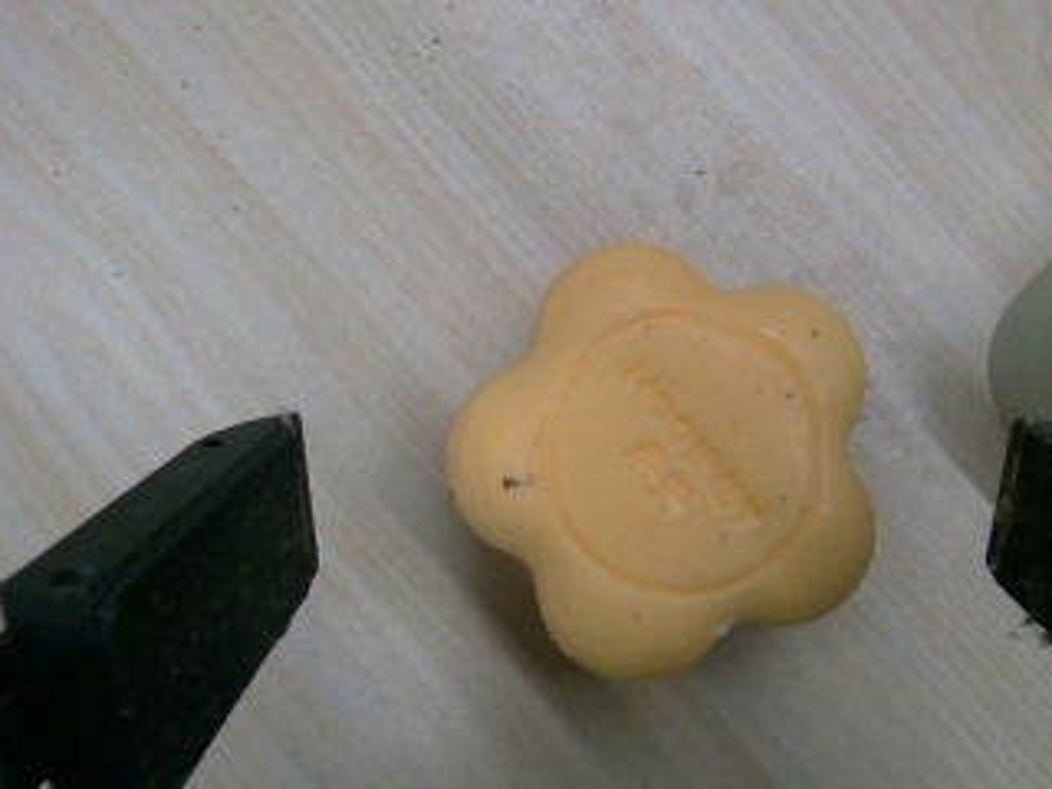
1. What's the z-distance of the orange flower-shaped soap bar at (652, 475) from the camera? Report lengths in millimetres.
98
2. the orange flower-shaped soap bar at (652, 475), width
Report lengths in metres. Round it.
0.06
